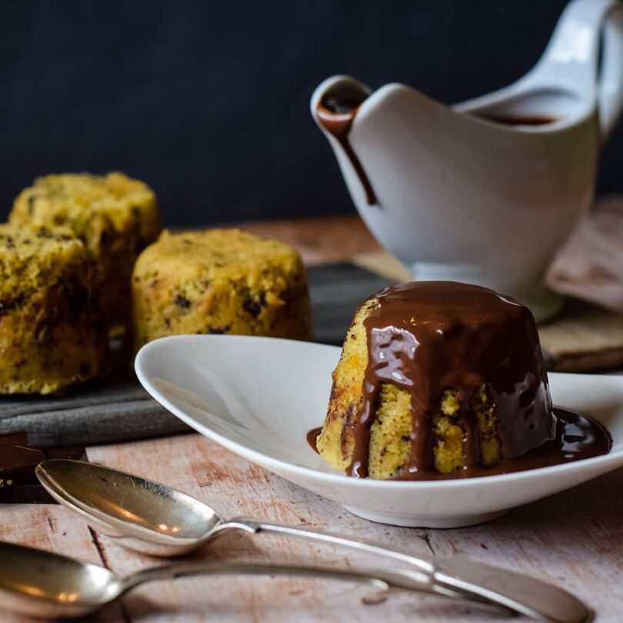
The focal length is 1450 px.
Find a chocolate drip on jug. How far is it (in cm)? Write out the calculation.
Location: (341, 124)
Opposite edges: (335, 90), (369, 204)
Span in the image = sqrt((369 - 335)^2 + (204 - 90)^2) = 119 px
Physical span ≈ 5.2 cm
Distance = focal length * physical span / span in the image = 1450 * 5.2 / 119 = 63.4 cm
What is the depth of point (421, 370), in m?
0.464
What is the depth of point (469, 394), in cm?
46.5
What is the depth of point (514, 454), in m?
0.474
